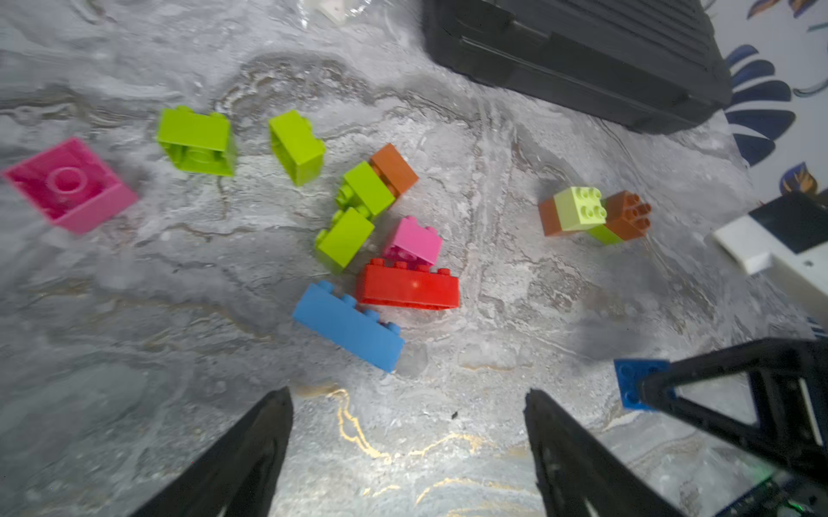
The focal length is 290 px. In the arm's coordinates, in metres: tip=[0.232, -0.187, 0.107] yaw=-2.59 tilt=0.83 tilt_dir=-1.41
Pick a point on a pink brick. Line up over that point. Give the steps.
Pink brick: at (415, 244)
Spot straight below the gripper: (347, 373)
Offset right in the picture ≈ 0.034 m
Offset up in the picture ≈ 0.075 m
Picture right, in the arm's axes = (cos(yaw), sin(yaw)) = (cos(-2.59), sin(-2.59)) = (-0.852, -0.524)
Picture up, in the arm's axes = (-sin(yaw), cos(yaw)) = (0.524, -0.852)
Move = offset right * picture right + offset up * picture up = 0.034 * (-0.852, -0.524) + 0.075 * (0.524, -0.852) = (0.010, -0.082) m
Target = tip + move = (0.232, -0.187) + (0.010, -0.082) = (0.242, -0.269) m
Length of the move = sqrt(0.010^2 + (-0.082)^2) = 0.083 m
Already lined up (within 0.02 m)? 0.083 >= 0.02, so no
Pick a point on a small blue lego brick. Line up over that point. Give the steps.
Small blue lego brick: at (631, 369)
Spot straight below the gripper: (347, 373)
Offset right in the picture ≈ 0.205 m
Offset up in the picture ≈ -0.003 m
Picture right, in the arm's axes = (cos(yaw), sin(yaw)) = (cos(-2.59), sin(-2.59)) = (-0.852, -0.524)
Picture up, in the arm's axes = (-sin(yaw), cos(yaw)) = (0.524, -0.852)
Move = offset right * picture right + offset up * picture up = 0.205 * (-0.852, -0.524) + (-0.003) * (0.524, -0.852) = (-0.176, -0.105) m
Target = tip + move = (0.232, -0.187) + (-0.176, -0.105) = (0.056, -0.292) m
Length of the move = sqrt((-0.176)^2 + (-0.105)^2) = 0.205 m
Already lined up (within 0.02 m)? 0.205 >= 0.02, so no
